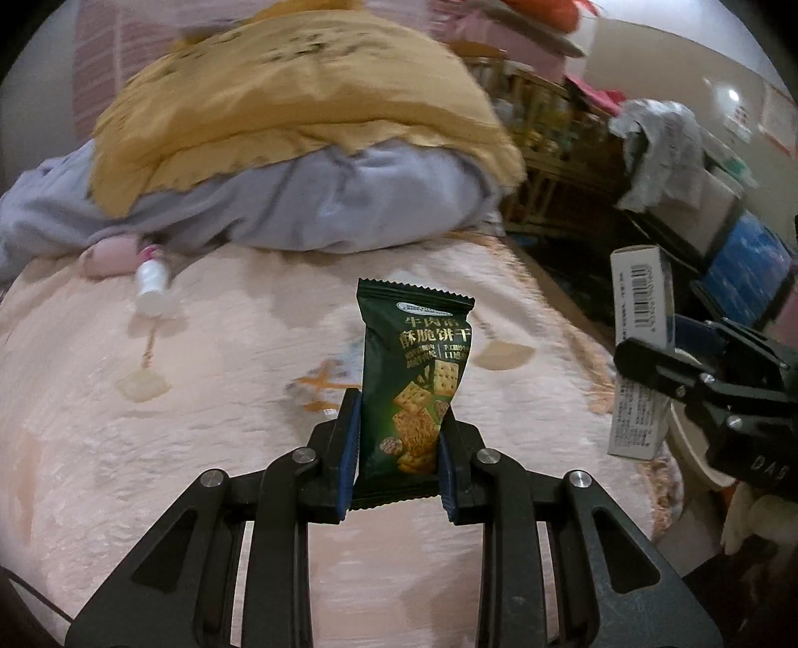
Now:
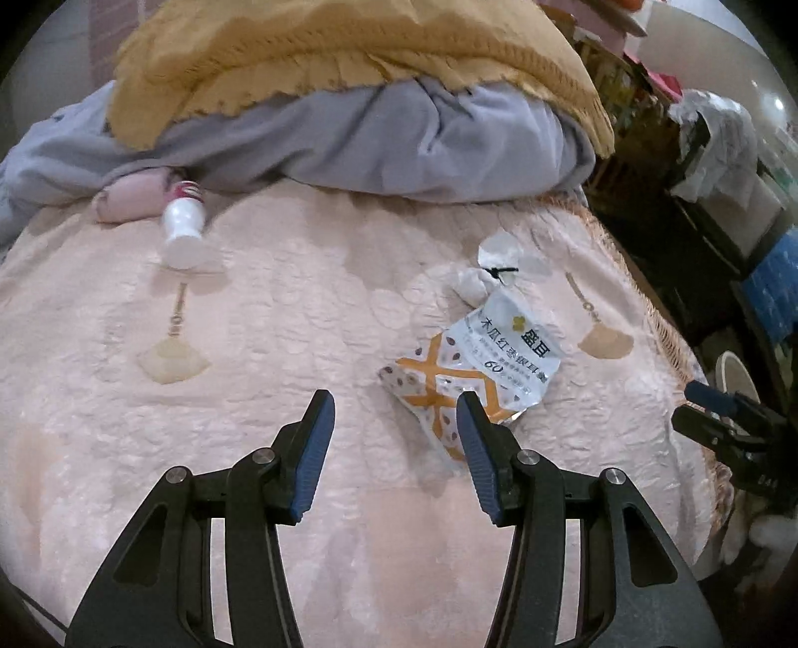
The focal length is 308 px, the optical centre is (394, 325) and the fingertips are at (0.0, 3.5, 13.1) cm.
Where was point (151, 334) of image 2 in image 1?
[129, 365]
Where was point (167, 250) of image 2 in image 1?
[139, 302]
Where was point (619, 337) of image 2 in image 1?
[518, 349]
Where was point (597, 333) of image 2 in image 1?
[493, 348]
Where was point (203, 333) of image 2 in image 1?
[167, 364]
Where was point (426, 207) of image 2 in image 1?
[340, 257]
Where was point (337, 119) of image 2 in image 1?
[264, 191]
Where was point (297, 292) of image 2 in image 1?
[235, 333]
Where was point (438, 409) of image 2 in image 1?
[322, 413]
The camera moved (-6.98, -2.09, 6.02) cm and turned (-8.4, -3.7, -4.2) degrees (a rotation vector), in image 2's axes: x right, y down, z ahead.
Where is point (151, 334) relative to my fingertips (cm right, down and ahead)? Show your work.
Same point in image 1: (129, 365)
Lens distortion: too large to triangulate
Depth ~ 20.4 cm
Right of the camera ~ -20.9 cm
Down from the camera ~ 0.7 cm
Offset = (right, down, depth) - fingertips = (-20.9, 0.7, 20.4) - (0.0, 3.5, 13.1) = (-20.9, -2.8, 7.3) cm
Between the fingers? no
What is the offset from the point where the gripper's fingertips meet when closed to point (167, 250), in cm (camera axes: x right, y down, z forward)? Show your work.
Same point in image 1: (139, 302)
Lens distortion: too large to triangulate
Depth ~ 21.0 cm
Right of the camera ~ -20.0 cm
Down from the camera ~ -6.6 cm
Offset = (right, down, depth) - fingertips = (-20.0, -6.6, 21.0) - (0.0, 3.5, 13.1) = (-20.0, -10.1, 7.9) cm
Between the fingers? no
